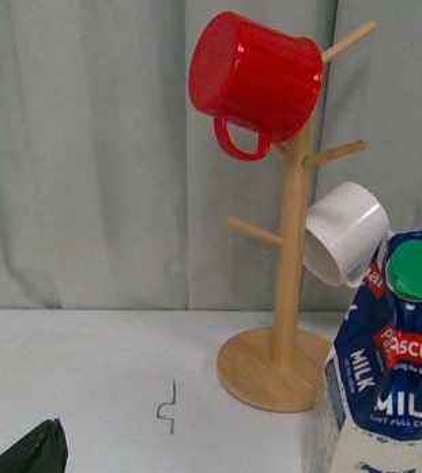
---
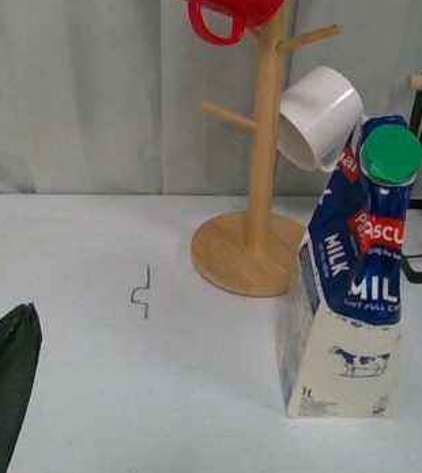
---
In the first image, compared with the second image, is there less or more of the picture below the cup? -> Less
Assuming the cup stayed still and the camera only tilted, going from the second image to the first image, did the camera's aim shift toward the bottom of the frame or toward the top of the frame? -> Toward the top of the frame
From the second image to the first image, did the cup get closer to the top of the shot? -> No
